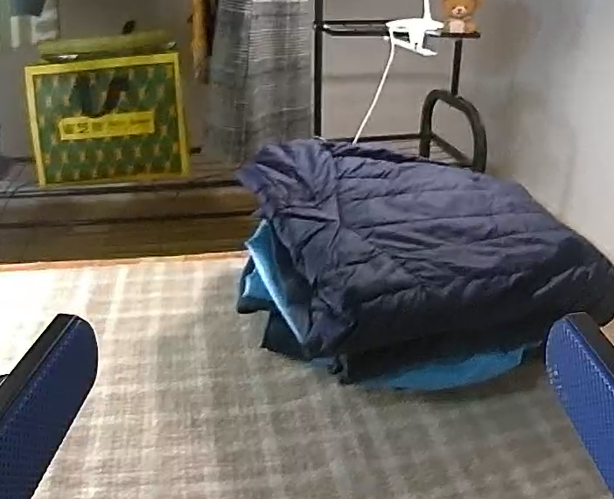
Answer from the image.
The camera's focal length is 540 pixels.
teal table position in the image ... Not in this picture
which farther pixel (540, 274) vs the yellow-green box ... The yellow-green box
